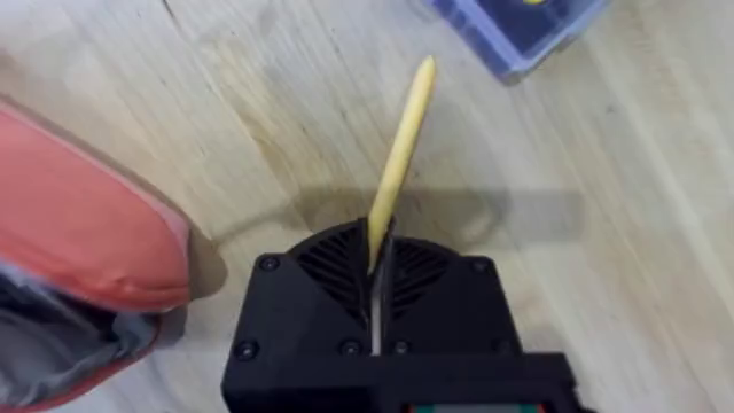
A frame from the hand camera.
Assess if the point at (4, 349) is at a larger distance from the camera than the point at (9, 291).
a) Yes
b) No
b) No
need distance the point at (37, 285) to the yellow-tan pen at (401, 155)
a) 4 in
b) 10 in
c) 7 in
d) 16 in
c) 7 in
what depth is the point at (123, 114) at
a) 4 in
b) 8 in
b) 8 in
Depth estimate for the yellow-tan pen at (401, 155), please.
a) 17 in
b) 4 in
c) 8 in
c) 8 in
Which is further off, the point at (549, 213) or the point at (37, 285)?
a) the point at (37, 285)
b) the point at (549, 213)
b) the point at (549, 213)
